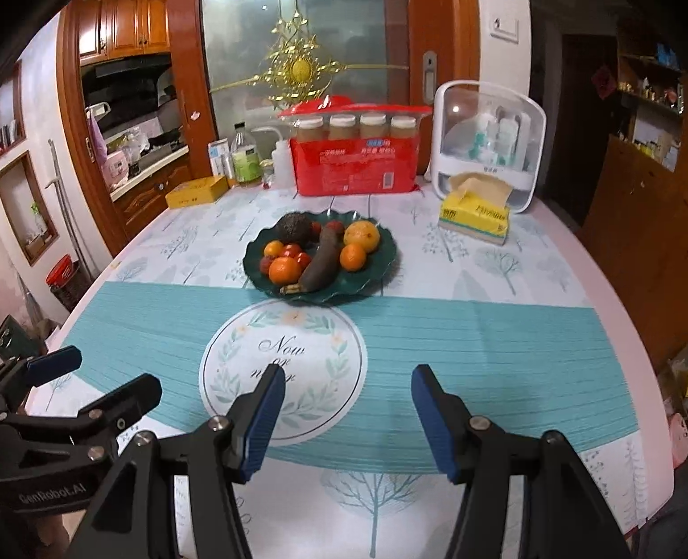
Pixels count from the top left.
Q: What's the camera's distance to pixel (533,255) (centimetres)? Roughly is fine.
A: 43 centimeters.
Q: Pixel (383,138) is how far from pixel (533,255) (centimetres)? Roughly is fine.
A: 39 centimeters.
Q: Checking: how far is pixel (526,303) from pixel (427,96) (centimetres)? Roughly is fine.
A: 60 centimeters.
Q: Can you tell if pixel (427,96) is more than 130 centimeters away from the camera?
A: No.
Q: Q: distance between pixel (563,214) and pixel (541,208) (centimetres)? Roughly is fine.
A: 251 centimeters.
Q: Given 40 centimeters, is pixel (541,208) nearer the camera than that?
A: No.
